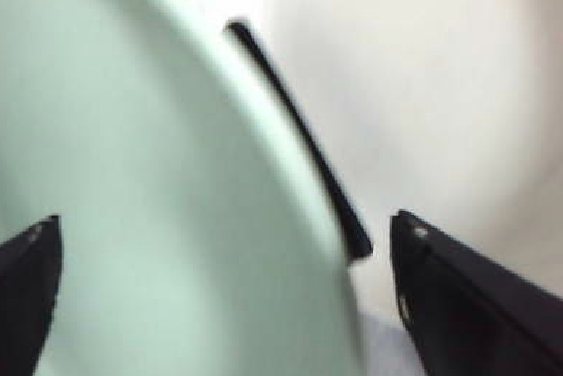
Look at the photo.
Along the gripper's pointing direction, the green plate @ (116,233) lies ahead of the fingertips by 5.8 centimeters.
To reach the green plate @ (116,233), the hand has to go left.
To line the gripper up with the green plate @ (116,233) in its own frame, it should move 3.2 centimeters left and 3.0 centimeters down.
